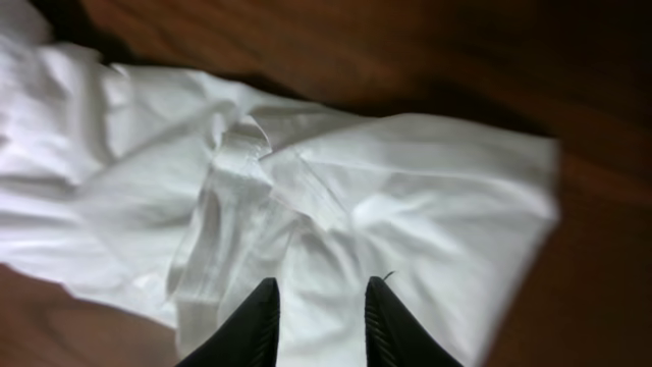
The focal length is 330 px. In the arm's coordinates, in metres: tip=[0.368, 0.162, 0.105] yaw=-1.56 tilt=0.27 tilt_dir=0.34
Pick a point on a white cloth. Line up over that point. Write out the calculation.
White cloth: at (336, 198)
Spot straight below the gripper: (339, 208)
Gap right in the image: about -0.002 m
Gap up in the image: about 0.007 m
Image right, in the arm's axes = (cos(yaw), sin(yaw)) = (cos(-1.56), sin(-1.56)) = (0.011, -1.000)
Image up, in the arm's axes = (-sin(yaw), cos(yaw)) = (1.000, 0.011)
Move = gap right * image right + gap up * image up = -0.002 * (0.011, -1.000) + 0.007 * (1.000, 0.011) = (0.007, 0.002) m
Goal = tip + move = (0.368, 0.162) + (0.007, 0.002) = (0.375, 0.164) m
Distance to move = sqrt(0.007^2 + 0.002^2) = 0.007 m
Already lined up (within 0.02 m)? 0.007 < 0.02, so yes
